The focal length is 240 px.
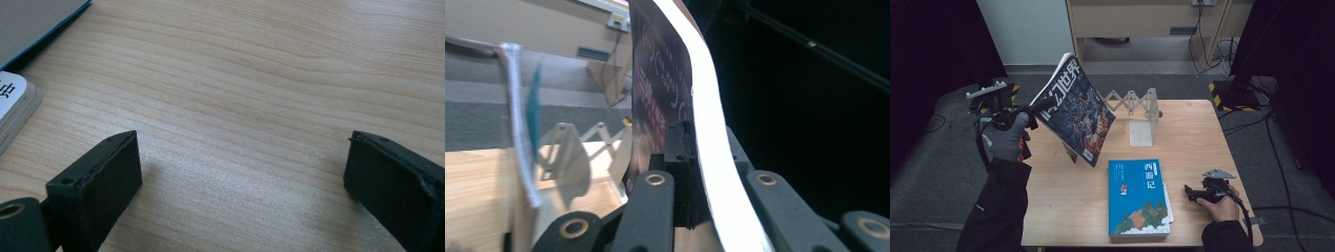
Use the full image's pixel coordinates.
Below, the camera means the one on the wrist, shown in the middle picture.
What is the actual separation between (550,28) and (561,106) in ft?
1.65

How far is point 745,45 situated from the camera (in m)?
1.50

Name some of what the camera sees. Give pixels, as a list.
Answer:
- magazine (662, 77)

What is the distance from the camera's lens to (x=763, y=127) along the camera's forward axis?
54.24 inches

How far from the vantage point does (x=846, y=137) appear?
3.505 feet

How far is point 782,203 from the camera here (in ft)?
0.20

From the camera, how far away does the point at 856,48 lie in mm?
1035

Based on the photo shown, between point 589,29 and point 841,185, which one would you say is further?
point 589,29

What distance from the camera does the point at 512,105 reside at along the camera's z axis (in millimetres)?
189

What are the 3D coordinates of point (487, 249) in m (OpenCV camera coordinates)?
(-0.253, 0.173, 0.342)

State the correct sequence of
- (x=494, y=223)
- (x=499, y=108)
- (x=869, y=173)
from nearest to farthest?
(x=494, y=223) < (x=869, y=173) < (x=499, y=108)

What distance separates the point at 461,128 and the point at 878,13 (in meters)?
1.93

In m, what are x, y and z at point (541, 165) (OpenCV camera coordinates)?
(-0.216, 0.068, 0.417)

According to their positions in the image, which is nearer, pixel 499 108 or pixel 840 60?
pixel 840 60

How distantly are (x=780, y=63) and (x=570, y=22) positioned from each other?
120.2cm

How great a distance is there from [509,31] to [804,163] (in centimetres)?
165.8

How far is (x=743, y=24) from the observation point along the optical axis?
1509 mm

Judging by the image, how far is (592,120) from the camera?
5.578 ft
